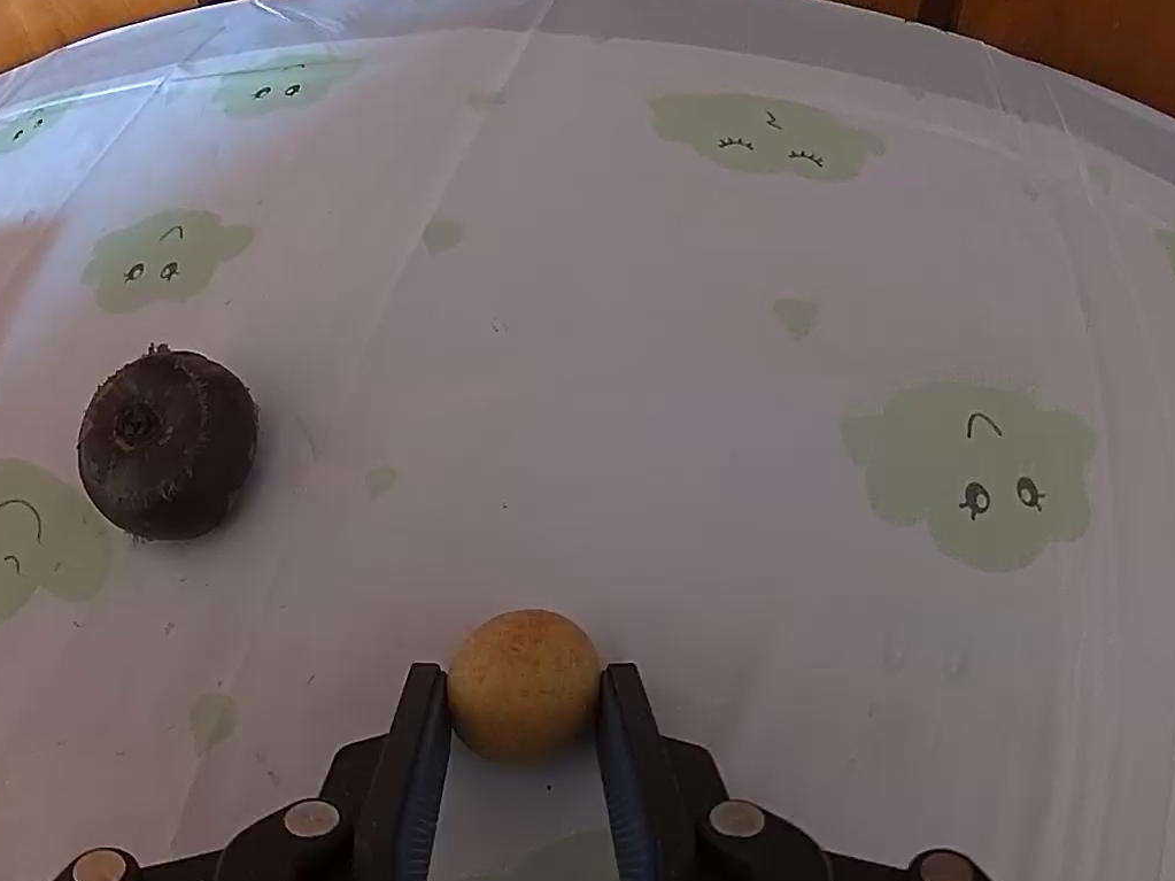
If I want to set a napkin beside the small tan round fruit at [526, 671] on the side facing the dark brown fruit at [169, 427], which side of the small tan round fruit at [526, 671] is that in the image, left or right? Answer: left
Which of the dark brown fruit at [169, 427] or the small tan round fruit at [526, 671] survives longer if the picture is cropped upward from its bottom? Answer: the dark brown fruit
If the image were rotated 90 degrees counterclockwise, would the small tan round fruit at [526, 671] be below or above the dark brown fruit at [169, 427]? Answer: above
